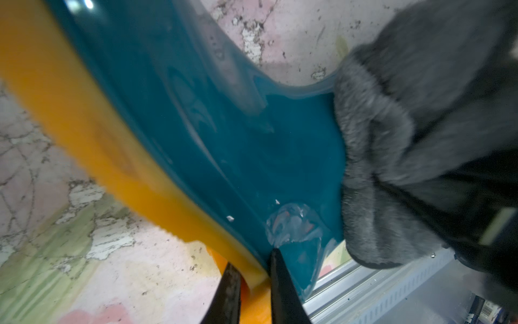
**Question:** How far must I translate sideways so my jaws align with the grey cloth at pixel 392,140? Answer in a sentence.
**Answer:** To line the gripper up with the grey cloth at pixel 392,140, it needs to move 0.069 m to the right.

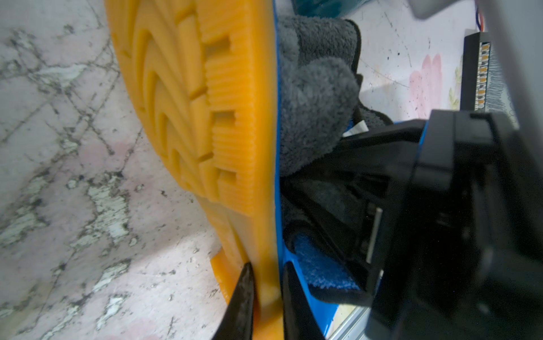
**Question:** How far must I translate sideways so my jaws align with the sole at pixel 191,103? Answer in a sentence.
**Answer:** To line the gripper up with the sole at pixel 191,103, it needs to move 0.024 m to the left.

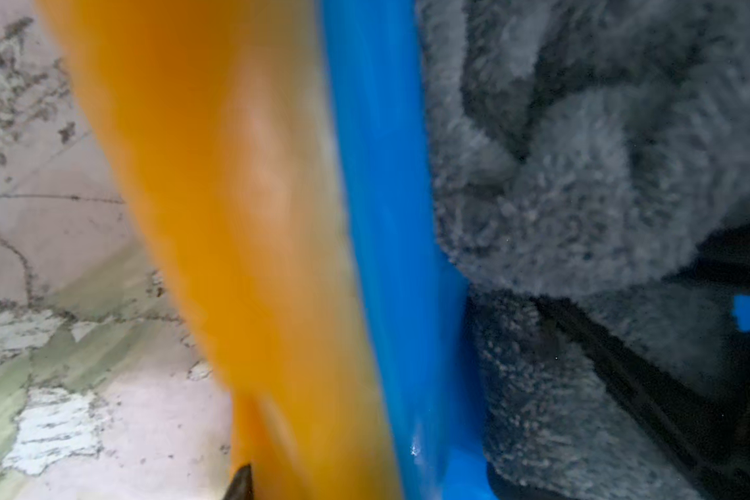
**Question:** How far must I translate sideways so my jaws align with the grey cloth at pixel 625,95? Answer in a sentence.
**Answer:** To line the gripper up with the grey cloth at pixel 625,95, it needs to move 0.047 m to the right.

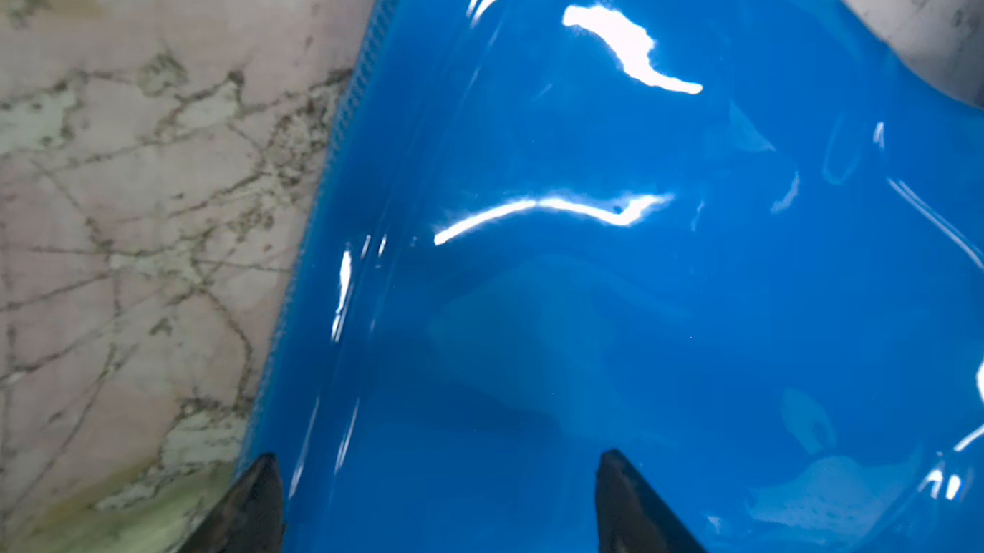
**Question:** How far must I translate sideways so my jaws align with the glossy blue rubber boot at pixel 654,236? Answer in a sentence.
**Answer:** To line the gripper up with the glossy blue rubber boot at pixel 654,236, it needs to move 0.052 m to the right.

